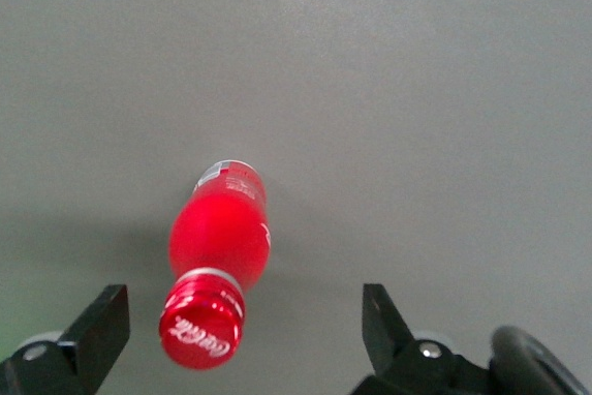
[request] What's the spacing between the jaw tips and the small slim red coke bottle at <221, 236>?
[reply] 23mm
